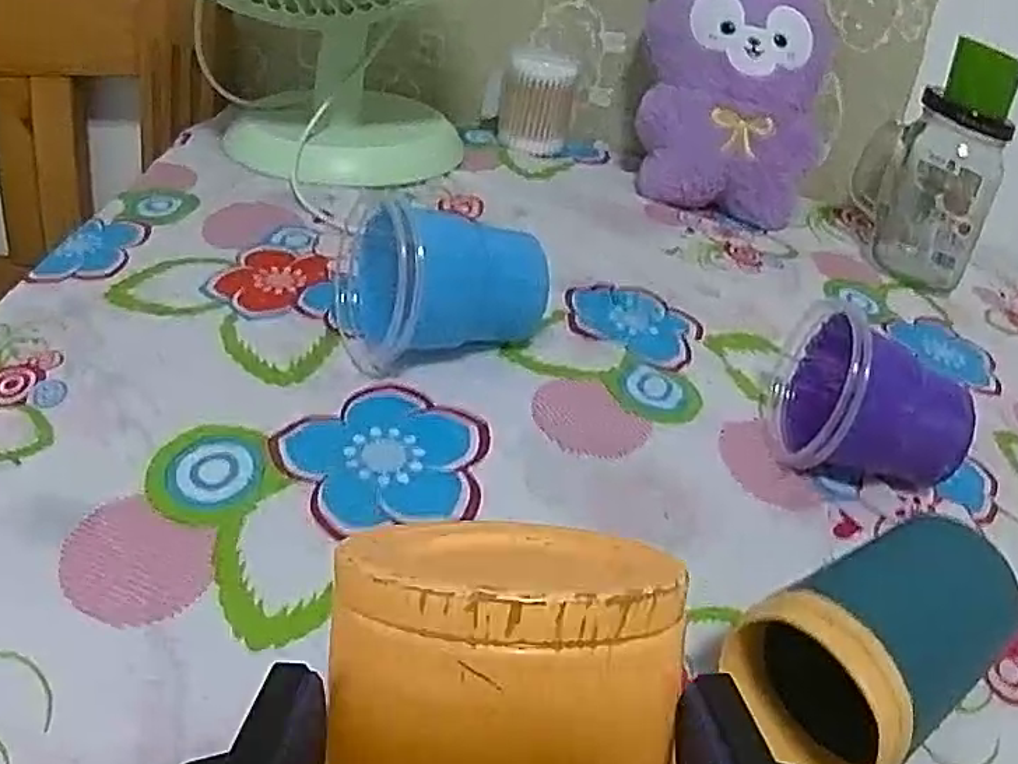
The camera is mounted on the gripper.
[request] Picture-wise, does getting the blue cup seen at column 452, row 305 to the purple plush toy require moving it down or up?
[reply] up
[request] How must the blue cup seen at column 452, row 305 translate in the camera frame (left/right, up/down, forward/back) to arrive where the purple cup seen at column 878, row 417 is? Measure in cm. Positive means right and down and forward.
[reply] 17.7, 4.8, -2.9
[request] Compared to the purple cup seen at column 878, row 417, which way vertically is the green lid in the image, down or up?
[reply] up
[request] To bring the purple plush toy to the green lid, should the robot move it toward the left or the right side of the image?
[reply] right
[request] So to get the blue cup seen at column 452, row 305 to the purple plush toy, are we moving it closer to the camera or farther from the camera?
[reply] farther
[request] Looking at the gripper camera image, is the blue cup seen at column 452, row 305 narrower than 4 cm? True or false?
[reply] false
